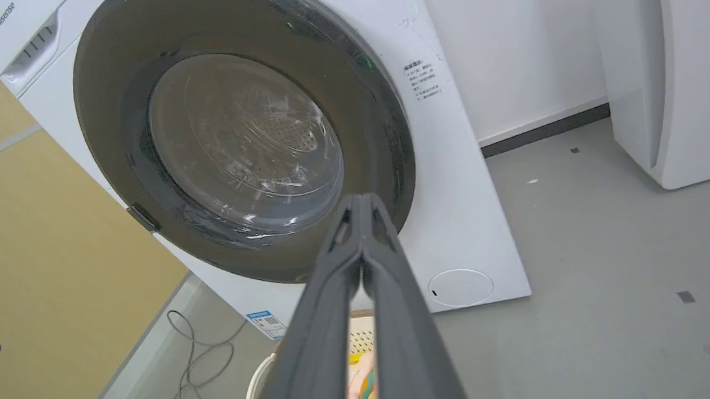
Quick one: depth of the spot at (309, 140)?
A) 19 inches
B) 10 inches
A) 19 inches
What's the depth to the spot at (250, 36)?
A) 9 inches
B) 21 inches
C) 14 inches
C) 14 inches
For this image, is the camera closer to the spot at (34, 203) or not, when compared with the spot at (285, 157)?
A) No
B) Yes
A) No
Please tell me the depth of the spot at (706, 377) as seen from the camera.
A) 16 inches
B) 8 inches
C) 4 inches
D) 2 inches
A) 16 inches
What is the distance between the camera and the spot at (418, 135)?
A) 16 inches
B) 7 inches
A) 16 inches
How far does the spot at (464, 34) lie from the point of view of this shot?
A) 30 inches
B) 14 inches
A) 30 inches
